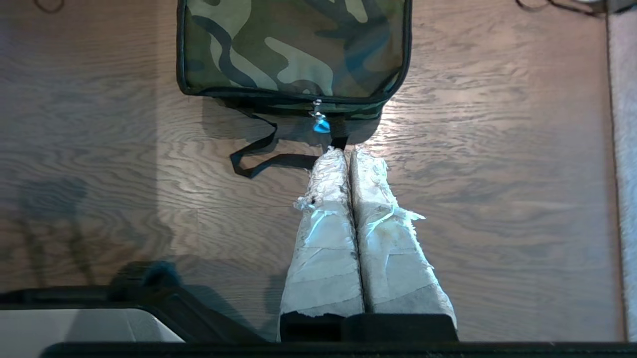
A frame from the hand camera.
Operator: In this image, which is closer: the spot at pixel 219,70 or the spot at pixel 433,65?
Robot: spot at pixel 219,70
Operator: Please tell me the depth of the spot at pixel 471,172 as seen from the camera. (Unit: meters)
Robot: 0.576
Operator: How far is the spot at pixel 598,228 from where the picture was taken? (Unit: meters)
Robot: 0.568
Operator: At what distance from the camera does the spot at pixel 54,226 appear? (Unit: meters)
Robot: 0.624
